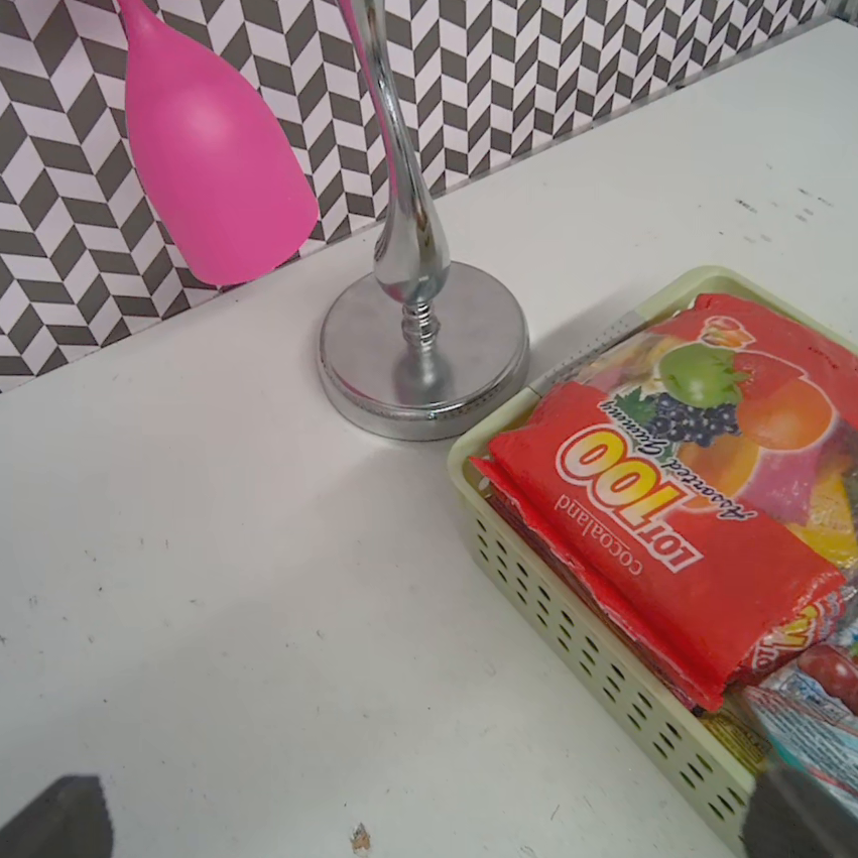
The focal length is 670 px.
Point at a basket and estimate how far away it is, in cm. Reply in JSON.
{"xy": [709, 750], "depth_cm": 25.8}
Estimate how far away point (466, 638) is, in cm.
36.2
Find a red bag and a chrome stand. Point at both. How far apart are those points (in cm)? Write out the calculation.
Red bag: at (722, 481), depth ≈ 27.9 cm
Chrome stand: at (426, 343), depth ≈ 45.7 cm
Gap in the image plane ≈ 13.0 cm
Depth gap = 45.7 - 27.9 = 17.8 cm
Distance = sqrt(gap in the image plane^2 + depth gap^2) = sqrt(13.0^2 + 17.8^2) = 22.0 cm
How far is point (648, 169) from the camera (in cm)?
59.3
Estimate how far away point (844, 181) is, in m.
0.56
